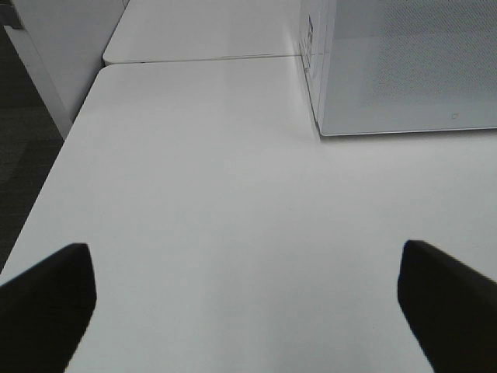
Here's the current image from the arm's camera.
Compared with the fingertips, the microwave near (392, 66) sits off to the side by 17.6 cm right.
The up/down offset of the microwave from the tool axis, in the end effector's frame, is 2.5 cm up.
